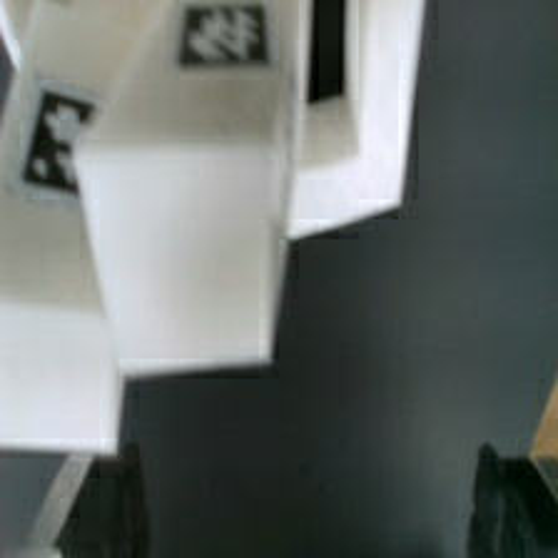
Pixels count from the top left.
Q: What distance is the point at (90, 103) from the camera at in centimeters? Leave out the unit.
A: 11.9
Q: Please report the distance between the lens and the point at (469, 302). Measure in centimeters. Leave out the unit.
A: 25.0
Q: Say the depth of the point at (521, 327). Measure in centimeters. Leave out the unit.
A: 26.7
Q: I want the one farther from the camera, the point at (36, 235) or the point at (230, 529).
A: point at (230, 529)
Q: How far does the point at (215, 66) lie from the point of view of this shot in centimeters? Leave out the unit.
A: 8.5
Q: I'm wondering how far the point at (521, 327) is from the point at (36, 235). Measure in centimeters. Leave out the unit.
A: 28.0
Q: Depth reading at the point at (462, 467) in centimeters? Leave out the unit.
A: 32.9
